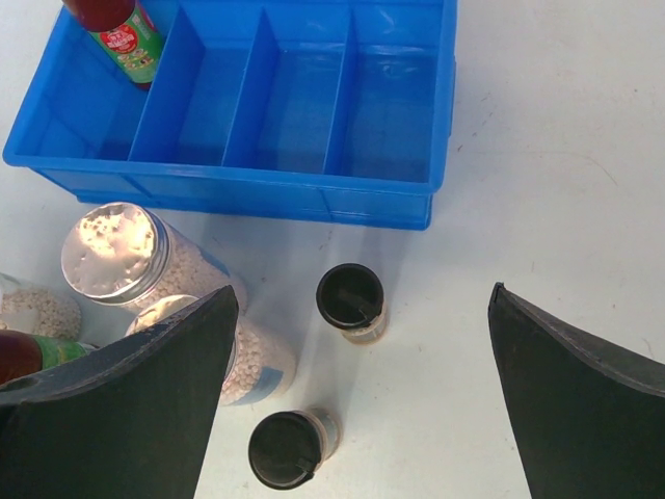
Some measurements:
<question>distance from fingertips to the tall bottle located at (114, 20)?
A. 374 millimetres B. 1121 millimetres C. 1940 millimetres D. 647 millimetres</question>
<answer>A. 374 millimetres</answer>
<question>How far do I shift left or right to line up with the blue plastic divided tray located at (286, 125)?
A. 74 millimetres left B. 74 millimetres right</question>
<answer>A. 74 millimetres left</answer>
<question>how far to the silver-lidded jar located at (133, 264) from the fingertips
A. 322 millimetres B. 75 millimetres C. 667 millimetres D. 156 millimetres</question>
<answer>D. 156 millimetres</answer>
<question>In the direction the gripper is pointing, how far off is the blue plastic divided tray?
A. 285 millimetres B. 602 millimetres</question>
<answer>A. 285 millimetres</answer>
